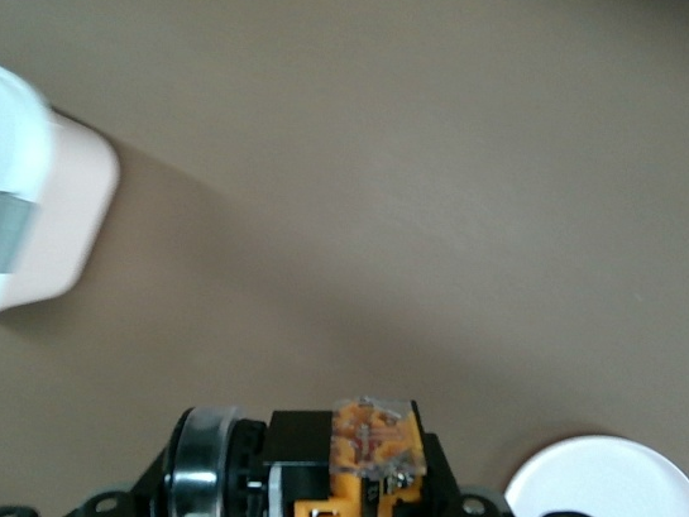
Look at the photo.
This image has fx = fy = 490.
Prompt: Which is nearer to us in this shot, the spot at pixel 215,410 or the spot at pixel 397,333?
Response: the spot at pixel 215,410

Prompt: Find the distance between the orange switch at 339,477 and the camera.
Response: around 11.7 centimeters

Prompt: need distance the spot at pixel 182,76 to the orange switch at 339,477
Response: around 51.3 centimeters

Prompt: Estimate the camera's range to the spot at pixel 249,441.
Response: around 12.9 centimeters

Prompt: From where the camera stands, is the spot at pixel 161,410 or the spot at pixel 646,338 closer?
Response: the spot at pixel 646,338

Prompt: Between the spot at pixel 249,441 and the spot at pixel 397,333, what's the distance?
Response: around 37.9 centimeters

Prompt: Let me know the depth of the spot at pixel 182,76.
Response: around 53.1 centimeters

